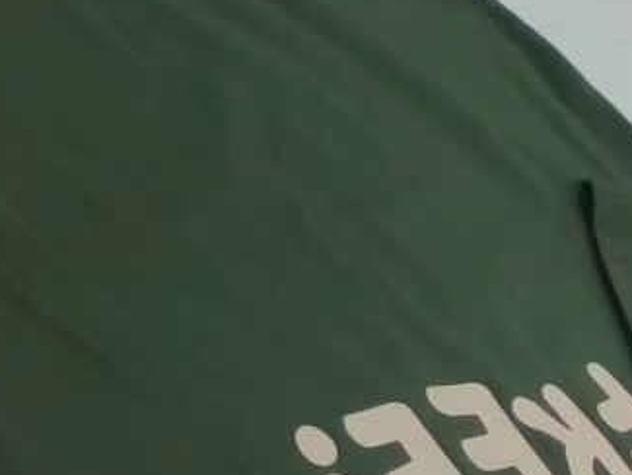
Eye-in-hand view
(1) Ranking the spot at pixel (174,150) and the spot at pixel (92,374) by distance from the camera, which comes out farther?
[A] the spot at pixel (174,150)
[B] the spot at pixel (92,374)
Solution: A
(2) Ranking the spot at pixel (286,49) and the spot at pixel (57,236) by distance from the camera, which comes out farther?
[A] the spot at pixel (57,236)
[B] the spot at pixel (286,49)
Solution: B
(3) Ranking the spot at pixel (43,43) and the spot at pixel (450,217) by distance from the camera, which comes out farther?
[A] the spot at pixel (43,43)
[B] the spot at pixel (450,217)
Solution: B
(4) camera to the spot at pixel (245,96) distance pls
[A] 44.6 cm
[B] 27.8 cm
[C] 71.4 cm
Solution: A
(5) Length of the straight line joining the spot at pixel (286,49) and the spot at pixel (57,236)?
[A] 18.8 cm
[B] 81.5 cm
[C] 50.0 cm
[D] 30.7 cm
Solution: A
